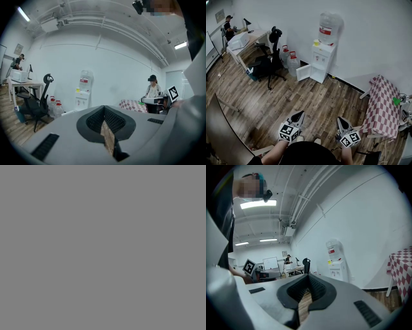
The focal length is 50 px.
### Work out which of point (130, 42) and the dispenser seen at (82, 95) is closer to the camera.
The dispenser seen at (82, 95), by the look of it.

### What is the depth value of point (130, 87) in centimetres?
Looks like 139 cm.

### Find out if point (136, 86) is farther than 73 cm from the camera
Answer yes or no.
Yes.

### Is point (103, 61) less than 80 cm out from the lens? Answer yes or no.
No.

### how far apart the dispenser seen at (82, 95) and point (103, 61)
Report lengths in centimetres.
About 100 cm.

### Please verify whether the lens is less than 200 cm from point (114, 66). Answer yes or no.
Yes.

